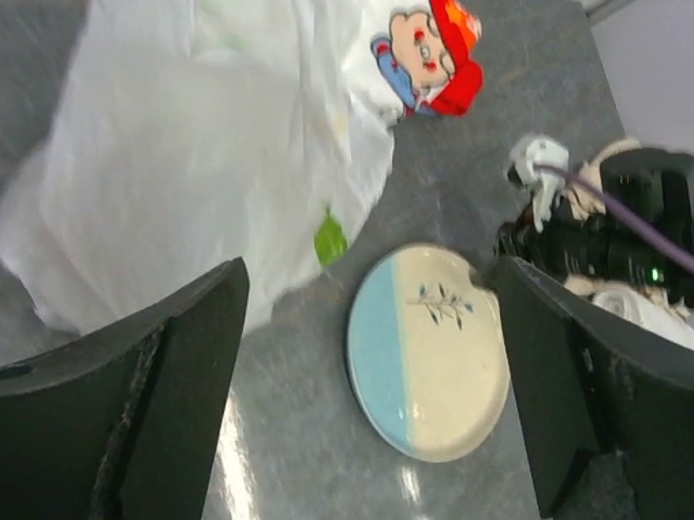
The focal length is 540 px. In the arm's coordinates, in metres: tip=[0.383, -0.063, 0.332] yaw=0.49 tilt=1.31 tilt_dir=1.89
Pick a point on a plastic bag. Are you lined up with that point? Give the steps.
Plastic bag: pixel (212, 139)
Where the gripper would land if it went straight down: (150, 360)
Error right in the image ≈ -0.019 m (measured parallel to the ground, though from here the point appears right of the landing spot)
Error up in the image ≈ 0.094 m
Image right, in the arm's axes = (cos(yaw), sin(yaw)) = (cos(0.49), sin(0.49)) = (0.882, 0.471)
Image up, in the arm's axes = (-sin(yaw), cos(yaw)) = (-0.471, 0.882)
Move = error right × image right + error up × image up = -0.019 × (0.882, 0.471) + 0.094 × (-0.471, 0.882) = (-0.061, 0.074) m
New position = tip + move = (0.383, -0.063) + (-0.061, 0.074) = (0.322, 0.011) m
Length of the move = √((-0.061)² + 0.074²) = 0.096 m
Lined up (within 0.02 m)? 0.096 ≥ 0.02, so no
